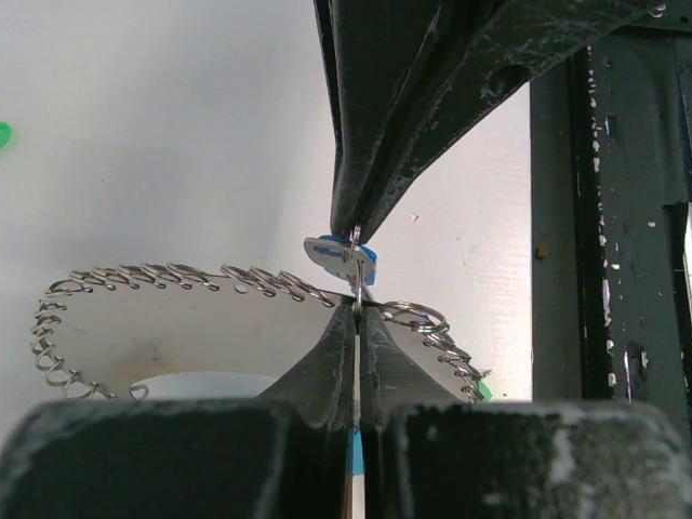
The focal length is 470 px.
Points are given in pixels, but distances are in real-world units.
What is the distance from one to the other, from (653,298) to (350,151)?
0.739 feet

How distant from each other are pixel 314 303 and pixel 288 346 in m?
0.025

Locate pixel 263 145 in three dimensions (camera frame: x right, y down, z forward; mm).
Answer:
(-52, -72, 296)

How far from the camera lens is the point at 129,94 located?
312 mm

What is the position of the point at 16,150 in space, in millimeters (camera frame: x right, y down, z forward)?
(-205, -68, 297)

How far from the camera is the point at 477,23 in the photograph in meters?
0.084

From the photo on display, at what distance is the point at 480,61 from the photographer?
91 mm

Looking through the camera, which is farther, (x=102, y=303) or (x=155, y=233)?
(x=155, y=233)

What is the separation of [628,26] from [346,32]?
33.3 cm

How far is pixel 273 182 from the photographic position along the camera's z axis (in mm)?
287

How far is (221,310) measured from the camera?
6.21 inches

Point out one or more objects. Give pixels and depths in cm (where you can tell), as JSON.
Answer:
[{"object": "keyring", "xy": [173, 276]}, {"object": "black rail", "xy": [638, 270], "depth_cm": 26.1}, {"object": "blue key", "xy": [336, 254], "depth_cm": 15.5}]

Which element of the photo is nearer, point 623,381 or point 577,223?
point 623,381

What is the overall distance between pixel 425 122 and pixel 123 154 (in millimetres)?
247

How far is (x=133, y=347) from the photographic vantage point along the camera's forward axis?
6.85 inches

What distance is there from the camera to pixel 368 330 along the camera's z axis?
117 mm

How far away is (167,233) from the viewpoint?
0.903ft

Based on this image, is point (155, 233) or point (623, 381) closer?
point (623, 381)
